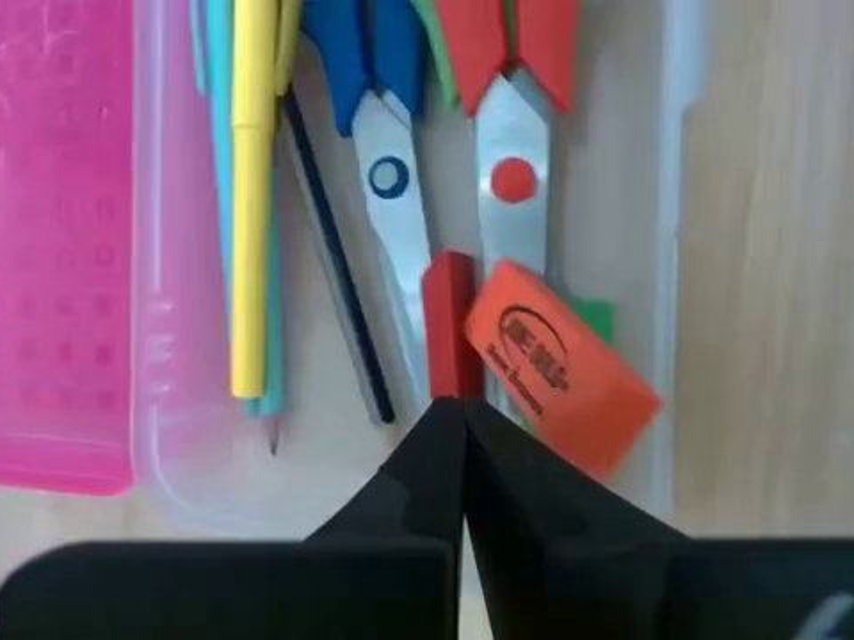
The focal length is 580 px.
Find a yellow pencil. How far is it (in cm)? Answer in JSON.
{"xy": [251, 178], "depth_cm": 15.5}
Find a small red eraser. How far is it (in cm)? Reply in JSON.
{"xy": [449, 324], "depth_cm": 13.0}
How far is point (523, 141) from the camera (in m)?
0.127
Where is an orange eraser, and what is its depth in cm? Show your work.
Pixel: (564, 367)
Opposite edges: (478, 297), (632, 447)
Apparent size = √((632 - 478)² + (447 - 297)²) = 215 px
Actual size ≈ 4.5 cm
Distance from the camera = focal length × actual size / apparent size = 580 × 4.5 / 215 = 12.1 cm
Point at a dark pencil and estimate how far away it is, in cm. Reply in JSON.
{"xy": [338, 267], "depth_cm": 15.5}
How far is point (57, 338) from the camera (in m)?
0.200
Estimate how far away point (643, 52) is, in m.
0.132
